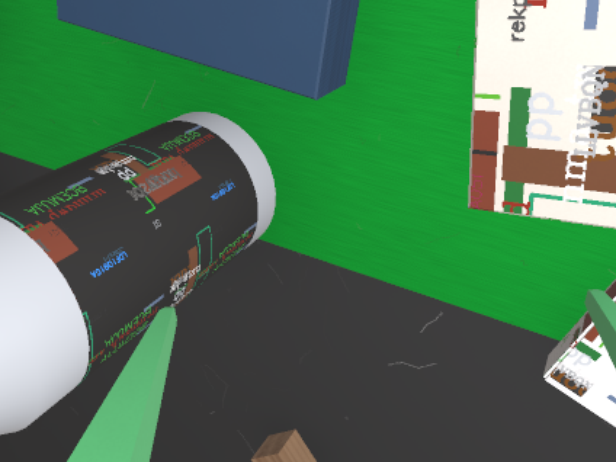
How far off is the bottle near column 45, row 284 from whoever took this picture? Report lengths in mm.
181 millimeters
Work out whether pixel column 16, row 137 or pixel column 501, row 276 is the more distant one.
pixel column 16, row 137
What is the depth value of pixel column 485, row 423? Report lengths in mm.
282 millimeters
